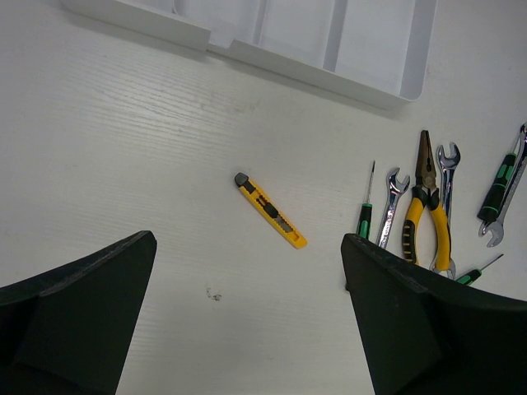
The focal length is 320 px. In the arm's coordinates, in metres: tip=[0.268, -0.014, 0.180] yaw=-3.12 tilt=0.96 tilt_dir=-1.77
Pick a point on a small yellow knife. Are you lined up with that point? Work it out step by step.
Small yellow knife: pixel (269, 210)
Where the gripper would land if it went straight down: (203, 227)
Gap right in the image ≈ 0.063 m
Gap up in the image ≈ 0.017 m
Image right, in the arm's axes = (cos(yaw), sin(yaw)) = (cos(-3.12), sin(-3.12)) = (-1.000, -0.022)
Image up, in the arm's axes = (-sin(yaw), cos(yaw)) = (0.022, -1.000)
Move = gap right * image right + gap up * image up = 0.063 * (-1.000, -0.022) + 0.017 * (0.022, -1.000) = (-0.063, -0.018) m
Goal = tip + move = (0.268, -0.014) + (-0.063, -0.018) = (0.205, -0.032) m
Distance to move = sqrt((-0.063)^2 + (-0.018)^2) = 0.066 m
Lined up (within 0.02 m)? 0.066 >= 0.02, so no
